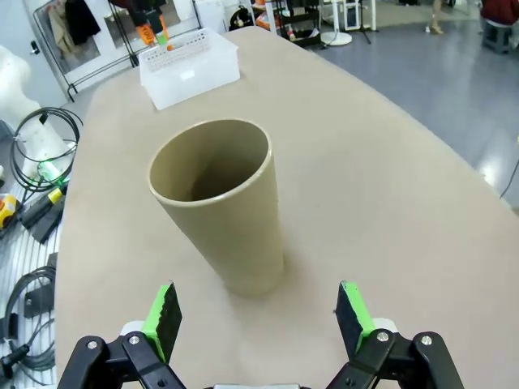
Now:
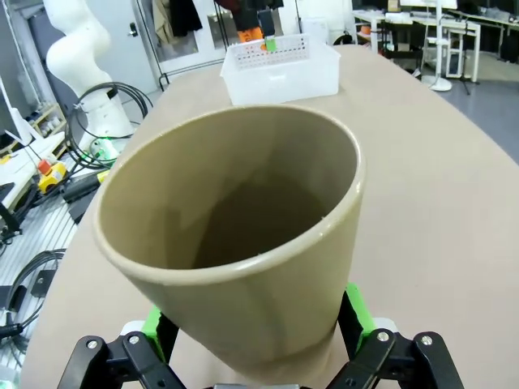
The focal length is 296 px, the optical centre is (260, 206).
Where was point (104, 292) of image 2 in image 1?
[103, 275]
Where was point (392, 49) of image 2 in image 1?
[288, 14]
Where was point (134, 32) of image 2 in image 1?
[35, 50]
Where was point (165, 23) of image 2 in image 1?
[65, 33]
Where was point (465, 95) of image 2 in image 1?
[367, 44]
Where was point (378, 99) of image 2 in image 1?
[274, 76]
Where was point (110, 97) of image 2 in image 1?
[43, 122]
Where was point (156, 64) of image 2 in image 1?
[62, 76]
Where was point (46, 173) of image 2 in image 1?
[0, 207]
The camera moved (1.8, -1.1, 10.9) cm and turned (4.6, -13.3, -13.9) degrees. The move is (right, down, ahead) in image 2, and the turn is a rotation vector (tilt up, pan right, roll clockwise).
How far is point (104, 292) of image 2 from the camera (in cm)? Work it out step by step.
Match in image 1: (103, 275)
Lens distortion: too large to triangulate
Depth by eye ≈ 25.8 cm
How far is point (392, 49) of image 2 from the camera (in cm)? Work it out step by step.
Match in image 1: (288, 14)
Lens distortion: too large to triangulate
Depth by eye ≈ 233.5 cm
